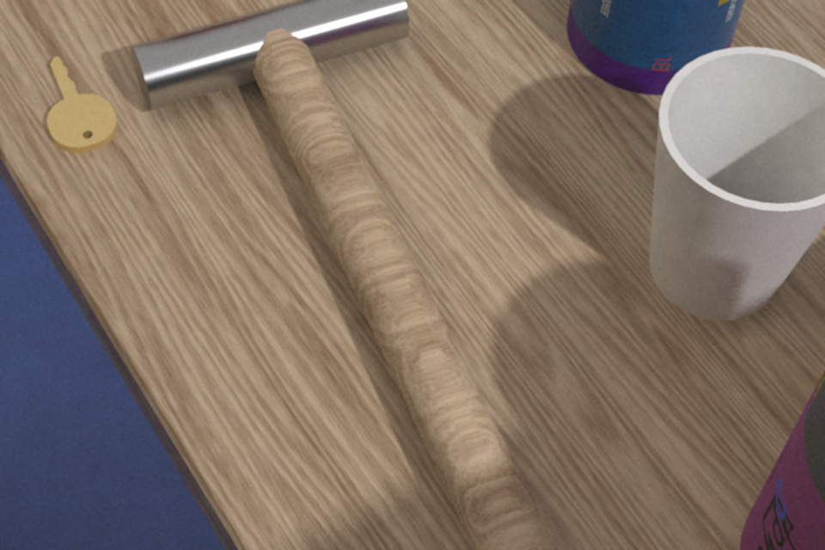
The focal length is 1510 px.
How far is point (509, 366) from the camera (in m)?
0.548
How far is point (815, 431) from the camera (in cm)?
42.0
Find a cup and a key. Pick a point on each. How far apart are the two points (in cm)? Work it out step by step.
Cup: at (747, 154), depth ~ 55.9 cm
Key: at (79, 116), depth ~ 60.0 cm
Gap across the image ~ 25.7 cm
Depth gap = 60.0 - 55.9 = 4.1 cm
Total distance = sqrt(gap across the image**2 + depth gap**2) = sqrt(25.7**2 + 4.1**2) = 26.0 cm
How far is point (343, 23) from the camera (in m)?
0.607
